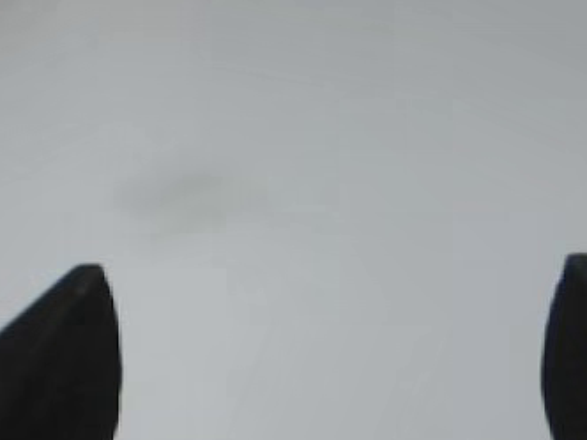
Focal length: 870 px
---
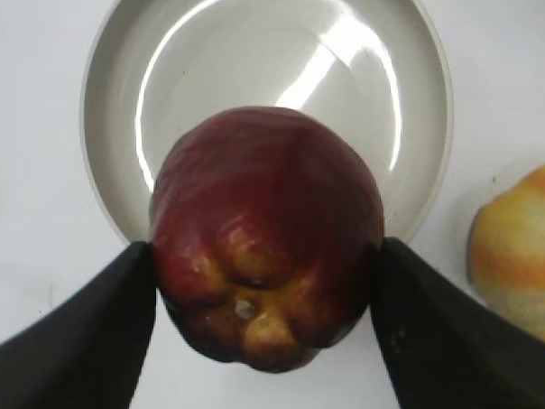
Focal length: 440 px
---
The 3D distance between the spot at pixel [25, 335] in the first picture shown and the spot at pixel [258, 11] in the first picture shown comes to 325mm.
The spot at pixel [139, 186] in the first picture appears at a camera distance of 375mm.
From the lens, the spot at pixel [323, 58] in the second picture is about 234mm away.
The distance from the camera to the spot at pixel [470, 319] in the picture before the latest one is 334mm.
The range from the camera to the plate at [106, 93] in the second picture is 263mm.
